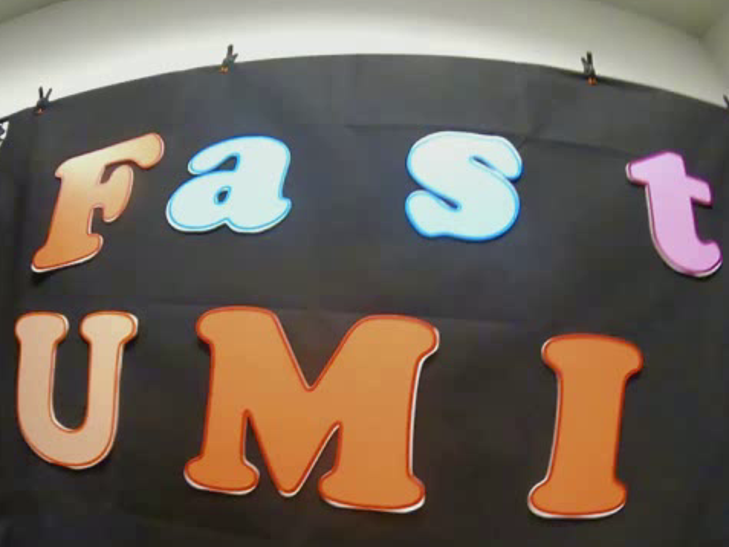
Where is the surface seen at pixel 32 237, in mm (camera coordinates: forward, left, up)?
(957, 731, 145)

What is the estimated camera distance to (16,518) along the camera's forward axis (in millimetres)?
728

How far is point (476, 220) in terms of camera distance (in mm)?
817

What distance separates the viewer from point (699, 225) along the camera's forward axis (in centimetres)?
80.0

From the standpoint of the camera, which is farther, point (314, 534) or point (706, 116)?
point (706, 116)

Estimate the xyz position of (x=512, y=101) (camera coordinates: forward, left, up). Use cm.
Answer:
(95.0, -29.0, 42.1)

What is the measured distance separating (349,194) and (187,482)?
1.979 ft

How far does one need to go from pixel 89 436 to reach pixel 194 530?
0.897 ft

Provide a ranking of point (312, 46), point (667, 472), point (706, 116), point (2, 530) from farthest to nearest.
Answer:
point (312, 46), point (706, 116), point (2, 530), point (667, 472)

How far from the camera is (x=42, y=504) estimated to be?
70.9 centimetres

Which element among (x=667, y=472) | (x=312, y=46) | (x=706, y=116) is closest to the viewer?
(x=667, y=472)

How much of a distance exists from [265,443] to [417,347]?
281mm

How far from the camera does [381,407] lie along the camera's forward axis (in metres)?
0.691

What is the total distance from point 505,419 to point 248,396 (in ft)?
1.264

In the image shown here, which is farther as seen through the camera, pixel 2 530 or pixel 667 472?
pixel 2 530

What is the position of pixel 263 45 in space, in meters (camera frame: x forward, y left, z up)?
(1.200, 0.258, 0.722)

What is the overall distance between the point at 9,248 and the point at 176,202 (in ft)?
1.523

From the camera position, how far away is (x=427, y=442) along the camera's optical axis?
666 millimetres

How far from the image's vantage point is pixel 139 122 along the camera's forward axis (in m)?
1.051

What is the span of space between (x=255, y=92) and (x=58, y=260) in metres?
0.574

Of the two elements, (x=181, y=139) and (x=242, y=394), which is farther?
(x=181, y=139)

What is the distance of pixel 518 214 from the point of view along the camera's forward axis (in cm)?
81.7

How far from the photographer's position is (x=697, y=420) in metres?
0.642
